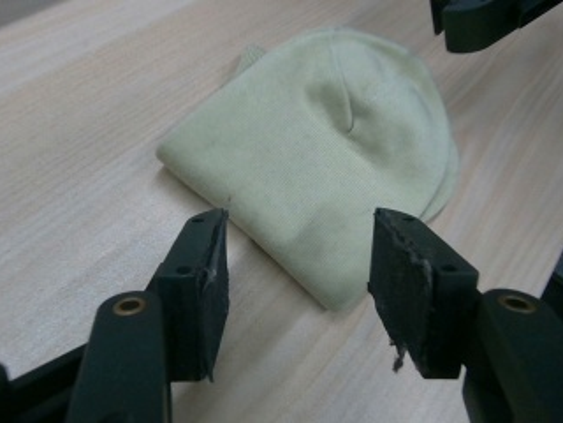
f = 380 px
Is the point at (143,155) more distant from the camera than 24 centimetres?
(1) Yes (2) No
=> 2
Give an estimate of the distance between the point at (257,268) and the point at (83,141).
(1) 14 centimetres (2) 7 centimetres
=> 2
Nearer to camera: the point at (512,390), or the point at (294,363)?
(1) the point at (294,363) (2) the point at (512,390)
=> 2
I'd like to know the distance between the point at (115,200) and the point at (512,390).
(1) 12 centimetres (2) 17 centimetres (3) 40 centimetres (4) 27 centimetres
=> 1
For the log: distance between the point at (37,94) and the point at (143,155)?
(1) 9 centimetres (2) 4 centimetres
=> 2
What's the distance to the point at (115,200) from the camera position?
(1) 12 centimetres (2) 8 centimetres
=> 1
